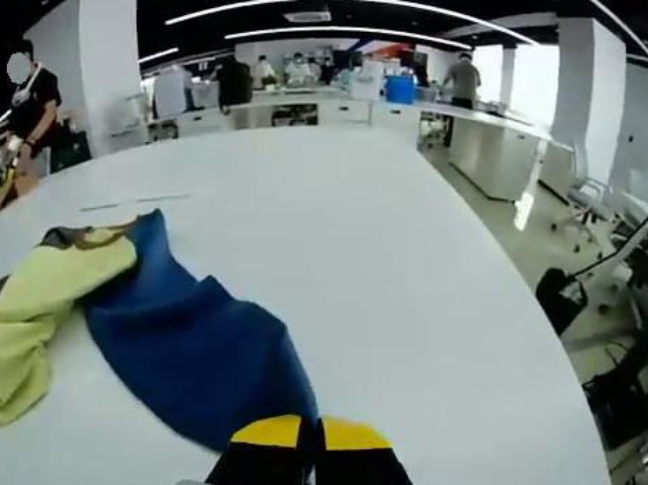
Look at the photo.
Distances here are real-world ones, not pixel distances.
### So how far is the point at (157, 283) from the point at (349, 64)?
568.9 centimetres

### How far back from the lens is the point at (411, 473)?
11.8 centimetres

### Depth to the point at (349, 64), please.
474.5 centimetres

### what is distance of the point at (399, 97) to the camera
215.5 centimetres

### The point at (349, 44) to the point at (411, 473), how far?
598.1 centimetres

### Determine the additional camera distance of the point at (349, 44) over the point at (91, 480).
453.0 centimetres

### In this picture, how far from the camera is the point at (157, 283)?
23.8 centimetres

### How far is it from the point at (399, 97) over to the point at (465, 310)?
236.6 centimetres

